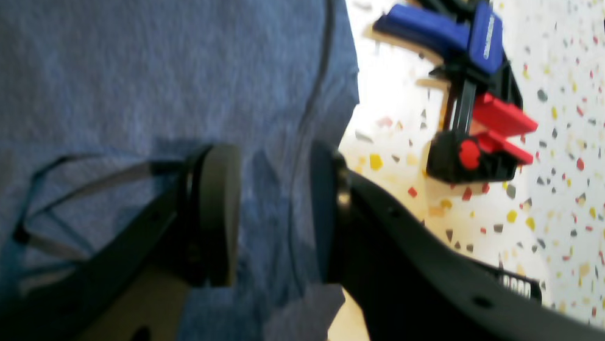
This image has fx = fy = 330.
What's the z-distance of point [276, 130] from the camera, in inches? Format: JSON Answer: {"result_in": 8.8}
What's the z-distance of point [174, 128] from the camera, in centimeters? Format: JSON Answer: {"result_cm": 19.0}
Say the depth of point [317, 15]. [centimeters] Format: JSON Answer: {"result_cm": 25.0}
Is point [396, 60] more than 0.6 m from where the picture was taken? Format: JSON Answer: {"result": false}
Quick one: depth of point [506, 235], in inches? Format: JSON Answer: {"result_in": 12.5}
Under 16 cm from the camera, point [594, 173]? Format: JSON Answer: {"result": false}
